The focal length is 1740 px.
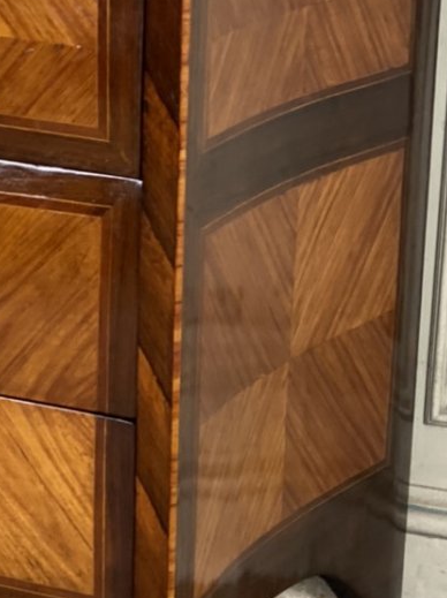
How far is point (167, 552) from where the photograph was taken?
1357 millimetres

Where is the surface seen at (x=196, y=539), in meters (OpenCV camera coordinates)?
(-0.02, 0.20, 1.40)

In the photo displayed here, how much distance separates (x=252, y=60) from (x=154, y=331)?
0.23 m

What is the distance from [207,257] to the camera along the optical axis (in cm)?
135

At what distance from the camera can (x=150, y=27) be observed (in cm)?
126

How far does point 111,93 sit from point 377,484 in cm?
63

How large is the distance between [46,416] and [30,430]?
0.02 metres

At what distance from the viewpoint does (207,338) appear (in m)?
1.37

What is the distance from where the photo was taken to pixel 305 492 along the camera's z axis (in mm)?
1620

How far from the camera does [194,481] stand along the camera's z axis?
54.4 inches

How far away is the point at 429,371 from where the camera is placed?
1869mm

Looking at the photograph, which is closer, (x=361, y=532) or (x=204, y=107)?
(x=204, y=107)

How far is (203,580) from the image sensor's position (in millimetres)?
1429

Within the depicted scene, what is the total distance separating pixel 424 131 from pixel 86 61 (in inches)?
20.7

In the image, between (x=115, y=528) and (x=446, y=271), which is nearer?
(x=115, y=528)

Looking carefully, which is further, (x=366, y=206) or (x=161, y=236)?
(x=366, y=206)

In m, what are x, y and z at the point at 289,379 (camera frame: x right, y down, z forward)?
(0.06, 0.07, 1.55)

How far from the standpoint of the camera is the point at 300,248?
1.52m

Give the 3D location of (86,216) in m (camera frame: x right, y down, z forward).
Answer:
(-0.10, -0.06, 1.32)

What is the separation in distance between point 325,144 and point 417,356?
0.40 metres

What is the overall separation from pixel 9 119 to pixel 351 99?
372mm
